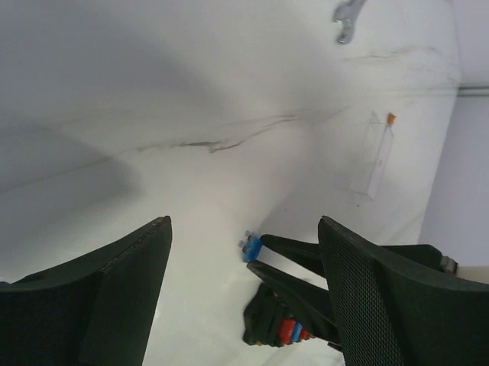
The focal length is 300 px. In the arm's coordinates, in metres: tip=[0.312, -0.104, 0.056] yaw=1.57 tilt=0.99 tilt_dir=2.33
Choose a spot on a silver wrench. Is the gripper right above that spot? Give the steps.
Silver wrench: at (347, 11)
Going straight down, the gripper lands at: (174, 200)
Error right in the picture ≈ 0.197 m
Error up in the picture ≈ 0.139 m
Picture right, in the arm's axes = (cos(yaw), sin(yaw)) = (cos(1.57), sin(1.57)) = (0.001, 1.000)
Picture up, in the arm's axes = (-sin(yaw), cos(yaw)) = (-1.000, 0.001)
Move = error right × picture right + error up × picture up = 0.197 × (0.001, 1.000) + 0.139 × (-1.000, 0.001) = (-0.139, 0.197) m
New position = tip + move = (0.312, -0.104) + (-0.139, 0.197) = (0.173, 0.093) m
Distance to move = √((-0.139)² + 0.197²) = 0.241 m
Lined up (within 0.02 m)? 0.241 ≥ 0.02, so no
